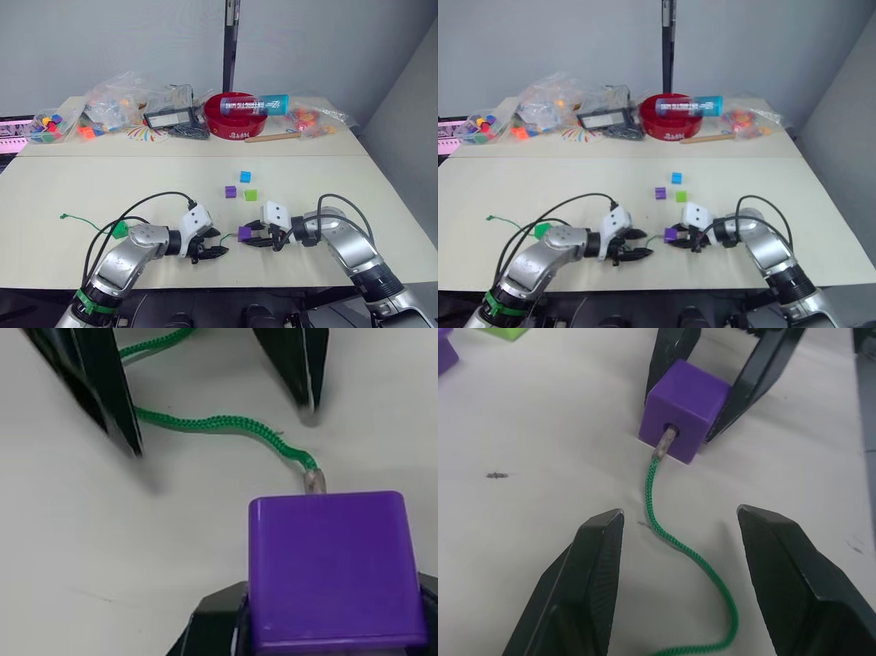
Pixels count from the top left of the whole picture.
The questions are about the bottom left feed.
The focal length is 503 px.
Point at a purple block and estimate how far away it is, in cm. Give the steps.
Location: (334, 581)
Edge pixels: (249, 596), (417, 584)
Apparent size = √((417 - 249)² + (596 - 584)²) = 168 px
Physical size ≈ 2.9 cm
Depth = focal length × physical size / apparent size = 503 × 2.9 / 168 = 8.7 cm
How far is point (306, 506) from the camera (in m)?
0.092
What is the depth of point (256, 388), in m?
0.143
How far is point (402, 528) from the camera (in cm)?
9.0
